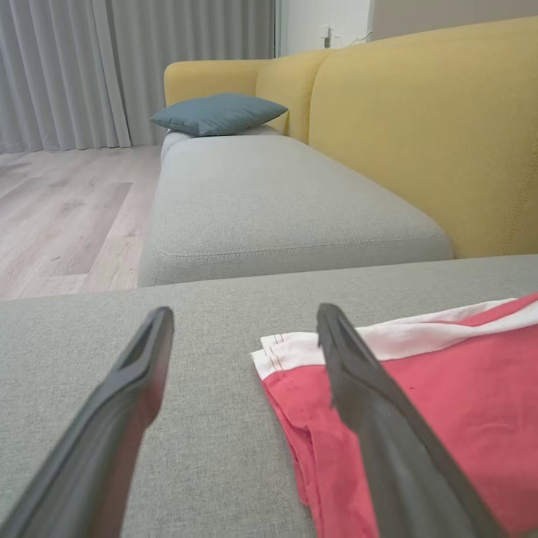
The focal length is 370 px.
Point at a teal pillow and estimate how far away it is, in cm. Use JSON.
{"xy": [222, 114], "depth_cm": 156.1}
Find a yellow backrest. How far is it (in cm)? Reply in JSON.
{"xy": [514, 120], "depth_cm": 55.0}
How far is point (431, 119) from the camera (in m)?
0.740
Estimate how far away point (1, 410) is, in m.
0.262
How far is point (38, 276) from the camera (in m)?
1.227
